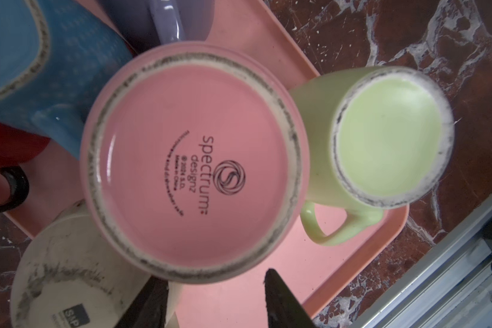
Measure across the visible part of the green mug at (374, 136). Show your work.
Real size ≈ 6.4 cm
Opposite edges: (368, 67), (381, 217)
Size in the image = sqrt((381 - 368)^2 + (217 - 67)^2) = 151 px
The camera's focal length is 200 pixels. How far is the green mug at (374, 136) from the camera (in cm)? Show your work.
Distance = focal length * real size / size in the image = 200 * 6.4 / 151 = 8.5 cm
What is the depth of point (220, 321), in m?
0.203
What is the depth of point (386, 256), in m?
0.211
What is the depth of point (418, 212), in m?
0.209
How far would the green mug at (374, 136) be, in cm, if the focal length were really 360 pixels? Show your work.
Distance = focal length * real size / size in the image = 360 * 6.4 / 151 = 15.3 cm
